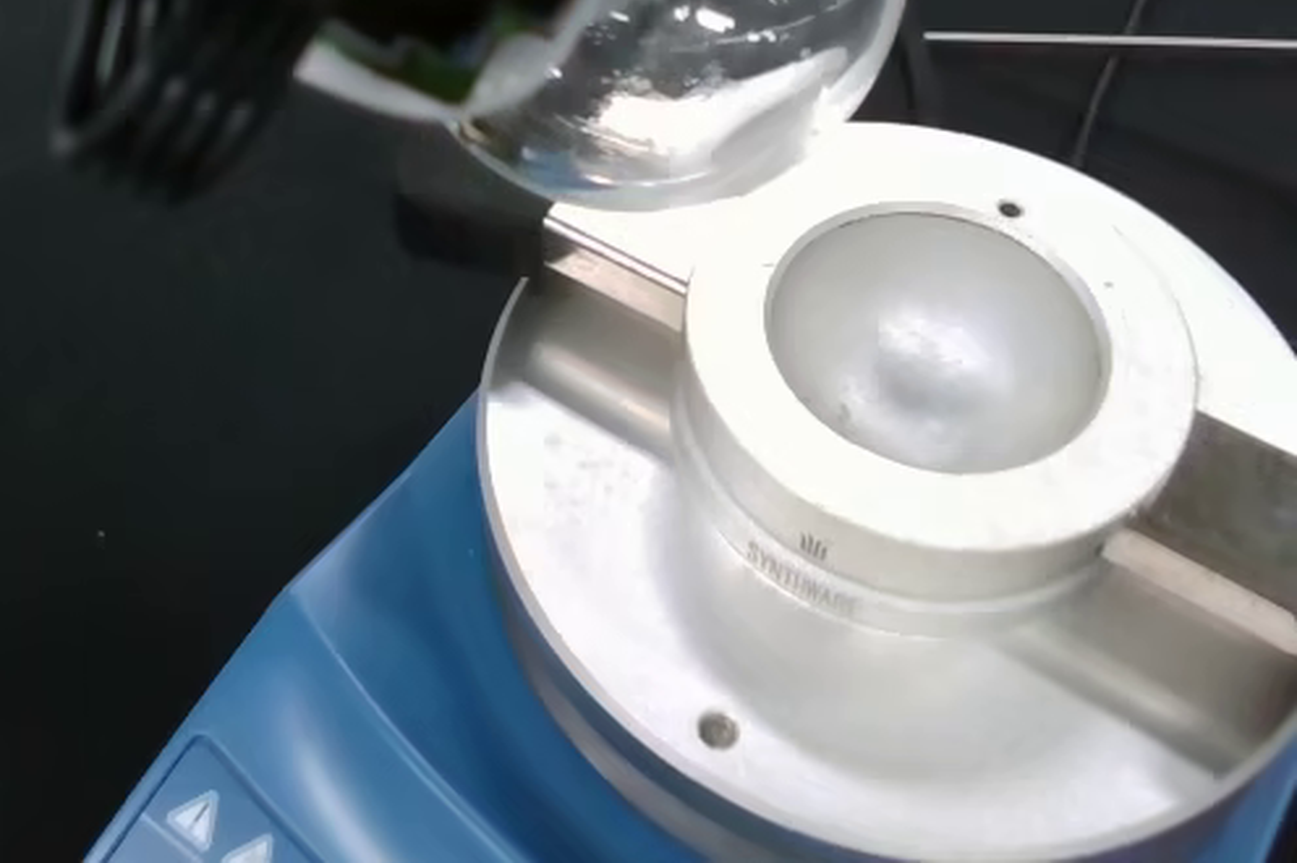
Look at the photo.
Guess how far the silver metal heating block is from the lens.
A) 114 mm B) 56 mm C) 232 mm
C
